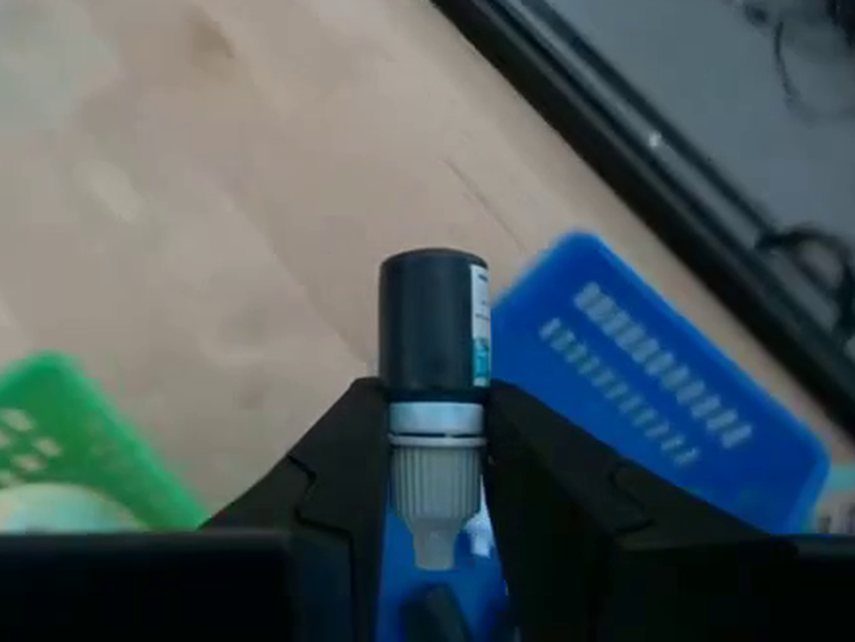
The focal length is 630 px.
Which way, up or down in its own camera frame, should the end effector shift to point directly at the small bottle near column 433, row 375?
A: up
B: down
A
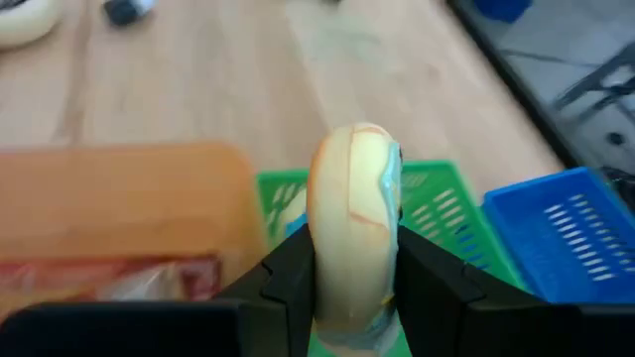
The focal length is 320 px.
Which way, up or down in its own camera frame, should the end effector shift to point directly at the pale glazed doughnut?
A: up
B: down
A
